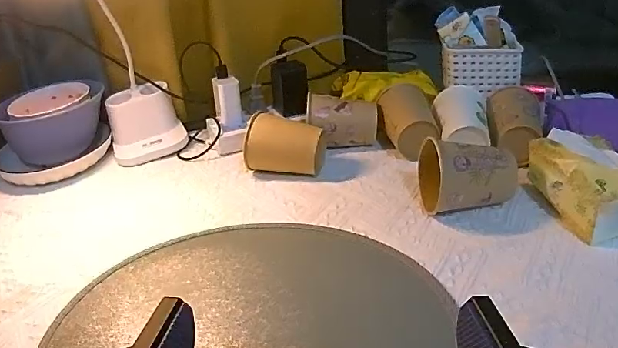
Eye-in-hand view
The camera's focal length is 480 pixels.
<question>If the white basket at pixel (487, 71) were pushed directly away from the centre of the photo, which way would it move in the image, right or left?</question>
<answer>right</answer>
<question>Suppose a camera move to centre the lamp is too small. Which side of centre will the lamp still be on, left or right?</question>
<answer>left</answer>
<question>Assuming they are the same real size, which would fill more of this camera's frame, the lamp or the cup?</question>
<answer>the cup</answer>
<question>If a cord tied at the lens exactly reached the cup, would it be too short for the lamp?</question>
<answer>yes</answer>
